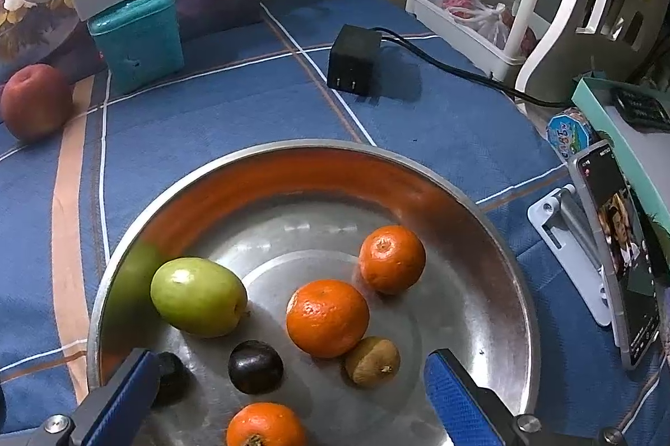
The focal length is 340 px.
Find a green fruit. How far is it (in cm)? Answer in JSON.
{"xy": [195, 295], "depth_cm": 15.4}
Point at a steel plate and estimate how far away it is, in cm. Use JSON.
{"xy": [285, 214], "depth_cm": 21.1}
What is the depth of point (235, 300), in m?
0.160
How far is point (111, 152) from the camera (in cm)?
24.1
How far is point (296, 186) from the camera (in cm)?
20.9
